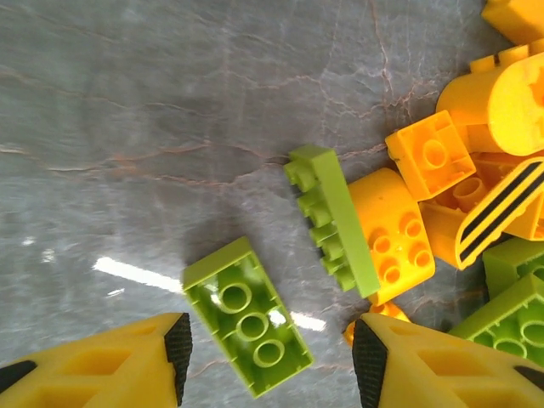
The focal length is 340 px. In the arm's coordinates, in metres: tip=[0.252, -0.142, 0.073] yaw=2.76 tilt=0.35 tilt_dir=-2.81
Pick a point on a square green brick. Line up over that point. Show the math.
Square green brick: pixel (514, 258)
Spot straight below the gripper: (242, 264)
Error right in the image ≈ 0.137 m
Error up in the image ≈ -0.012 m
Image right, in the arm's axes = (cos(yaw), sin(yaw)) = (cos(2.76), sin(2.76)) = (-0.928, 0.372)
Image up, in the arm's axes = (-sin(yaw), cos(yaw)) = (-0.372, -0.928)
Move = error right · image right + error up · image up = 0.137 · (-0.928, 0.372) + (-0.012) · (-0.372, -0.928) = (-0.123, 0.062) m
Target = tip + move = (0.252, -0.142) + (-0.123, 0.062) = (0.129, -0.080) m
Distance to move = √((-0.123)² + 0.062²) = 0.138 m
Lined up already (within 0.02 m)? 0.138 ≥ 0.02, so no
